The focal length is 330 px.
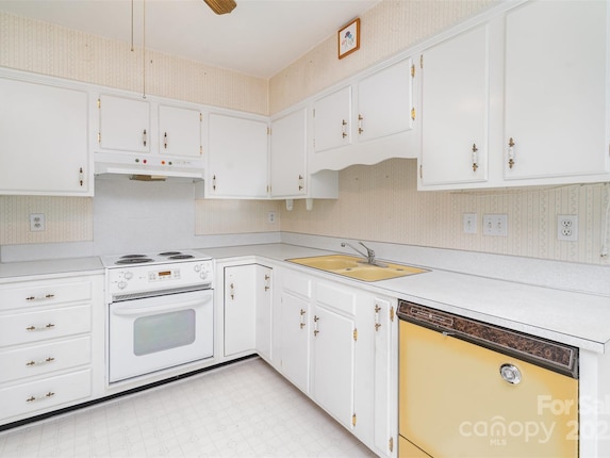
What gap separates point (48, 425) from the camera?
2.04m

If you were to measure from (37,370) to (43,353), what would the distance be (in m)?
0.10

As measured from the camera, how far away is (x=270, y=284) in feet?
8.49

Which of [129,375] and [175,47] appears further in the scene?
[175,47]

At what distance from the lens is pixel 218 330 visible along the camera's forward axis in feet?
8.73

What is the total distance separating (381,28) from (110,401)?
3112mm

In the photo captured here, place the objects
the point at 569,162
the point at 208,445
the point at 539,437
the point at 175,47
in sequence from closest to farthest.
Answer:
the point at 539,437 < the point at 569,162 < the point at 208,445 < the point at 175,47

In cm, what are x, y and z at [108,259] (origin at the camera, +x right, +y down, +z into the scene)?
(-151, 23, 252)

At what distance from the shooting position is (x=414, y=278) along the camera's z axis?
5.96 ft

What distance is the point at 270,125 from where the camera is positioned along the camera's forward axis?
129 inches

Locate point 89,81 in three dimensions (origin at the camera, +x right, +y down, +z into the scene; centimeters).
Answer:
(-166, -114, 253)

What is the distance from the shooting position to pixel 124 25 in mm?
2407

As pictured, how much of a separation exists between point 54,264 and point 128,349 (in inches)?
31.4

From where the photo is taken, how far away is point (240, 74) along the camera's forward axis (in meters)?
3.25

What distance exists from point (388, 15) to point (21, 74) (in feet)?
7.92

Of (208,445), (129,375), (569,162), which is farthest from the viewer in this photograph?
(129,375)

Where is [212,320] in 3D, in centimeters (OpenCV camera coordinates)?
(-74, 73, 262)

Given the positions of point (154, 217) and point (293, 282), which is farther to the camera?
point (154, 217)

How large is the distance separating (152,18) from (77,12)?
0.49 meters

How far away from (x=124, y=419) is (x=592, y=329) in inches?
98.4

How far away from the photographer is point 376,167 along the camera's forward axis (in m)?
2.49

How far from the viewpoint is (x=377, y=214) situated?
8.17ft

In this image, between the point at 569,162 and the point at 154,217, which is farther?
the point at 154,217
